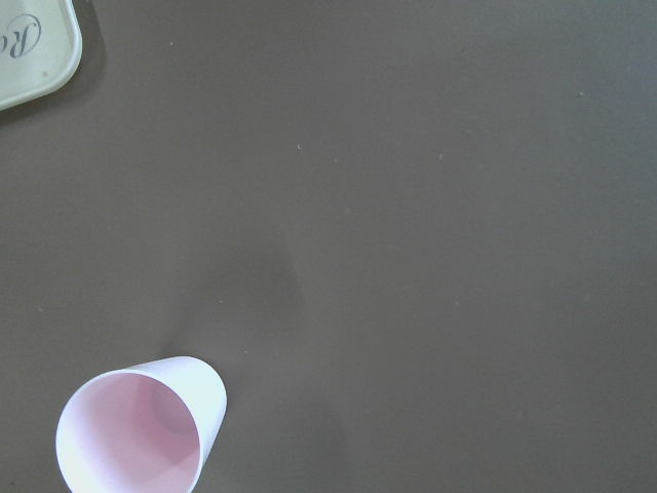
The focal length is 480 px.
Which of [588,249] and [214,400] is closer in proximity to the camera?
[214,400]

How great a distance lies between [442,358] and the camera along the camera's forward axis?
31.4cm

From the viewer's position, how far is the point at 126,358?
323mm

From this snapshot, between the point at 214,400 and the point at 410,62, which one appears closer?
the point at 214,400

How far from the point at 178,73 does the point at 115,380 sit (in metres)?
0.203

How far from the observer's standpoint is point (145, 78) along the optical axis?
325 millimetres

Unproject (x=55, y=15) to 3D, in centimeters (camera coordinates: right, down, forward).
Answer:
(-18.5, -15.8, 32.2)

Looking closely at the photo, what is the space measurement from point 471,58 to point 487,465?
0.269m

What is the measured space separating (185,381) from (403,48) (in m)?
0.250

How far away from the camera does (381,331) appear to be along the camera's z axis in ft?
1.037

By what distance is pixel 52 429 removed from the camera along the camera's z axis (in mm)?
326

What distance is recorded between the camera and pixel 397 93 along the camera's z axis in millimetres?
318

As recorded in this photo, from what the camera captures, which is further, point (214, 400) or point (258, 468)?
point (258, 468)

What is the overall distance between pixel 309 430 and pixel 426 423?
0.077 metres

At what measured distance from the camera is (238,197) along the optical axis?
0.321 meters

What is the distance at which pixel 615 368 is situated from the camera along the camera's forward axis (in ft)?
1.014

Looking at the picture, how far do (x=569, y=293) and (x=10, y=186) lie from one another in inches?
15.09

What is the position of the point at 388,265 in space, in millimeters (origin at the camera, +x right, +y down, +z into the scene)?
(39, 11, 316)

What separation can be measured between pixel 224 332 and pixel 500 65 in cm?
25.6

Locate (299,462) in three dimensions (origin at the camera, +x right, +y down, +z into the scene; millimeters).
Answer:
(-20, 142, 317)

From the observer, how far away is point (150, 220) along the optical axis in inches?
12.74
